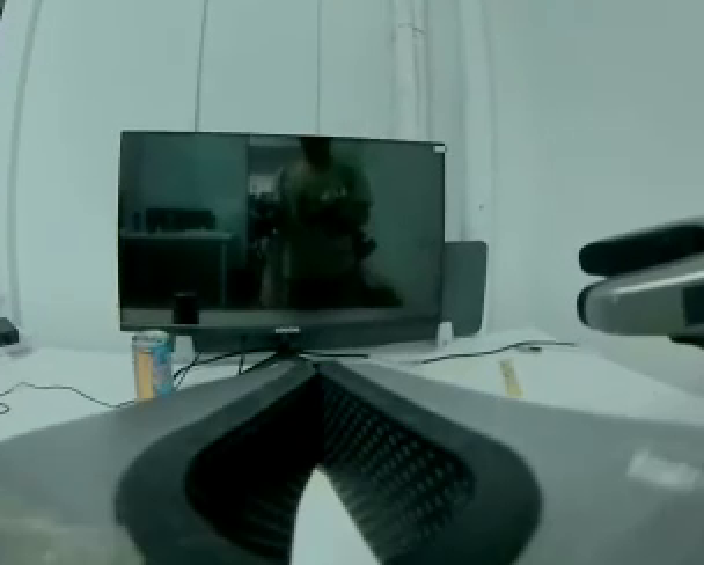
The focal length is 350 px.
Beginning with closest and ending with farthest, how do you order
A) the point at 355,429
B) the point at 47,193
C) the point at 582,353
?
the point at 355,429
the point at 47,193
the point at 582,353

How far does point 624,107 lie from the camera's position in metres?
0.619

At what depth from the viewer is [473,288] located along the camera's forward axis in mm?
864

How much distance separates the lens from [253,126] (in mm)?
742

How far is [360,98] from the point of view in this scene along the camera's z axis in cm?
80.2

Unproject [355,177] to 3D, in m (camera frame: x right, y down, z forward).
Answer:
(0.009, -0.188, 0.610)

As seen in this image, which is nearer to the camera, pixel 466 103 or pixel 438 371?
pixel 438 371

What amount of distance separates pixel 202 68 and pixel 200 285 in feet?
1.730

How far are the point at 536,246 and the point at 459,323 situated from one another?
0.321m

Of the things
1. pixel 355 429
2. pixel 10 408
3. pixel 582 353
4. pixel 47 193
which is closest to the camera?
pixel 355 429

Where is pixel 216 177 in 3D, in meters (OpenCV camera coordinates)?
(-0.232, -0.174, 0.547)

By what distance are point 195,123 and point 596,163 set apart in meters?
0.959

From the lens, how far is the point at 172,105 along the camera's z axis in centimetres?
67.1

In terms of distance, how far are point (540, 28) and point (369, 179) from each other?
0.736 metres

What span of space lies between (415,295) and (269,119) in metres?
0.522

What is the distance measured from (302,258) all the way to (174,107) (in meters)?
0.484

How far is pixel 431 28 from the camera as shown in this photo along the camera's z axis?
80.7 centimetres

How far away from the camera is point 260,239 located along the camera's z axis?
59.3 cm

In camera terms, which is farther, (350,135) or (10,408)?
(350,135)

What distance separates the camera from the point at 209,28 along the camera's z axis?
64.7 cm

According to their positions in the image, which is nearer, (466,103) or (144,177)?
(144,177)

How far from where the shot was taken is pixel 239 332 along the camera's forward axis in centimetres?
62.4

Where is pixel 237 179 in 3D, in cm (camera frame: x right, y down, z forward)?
(-19.6, -17.2, 55.7)
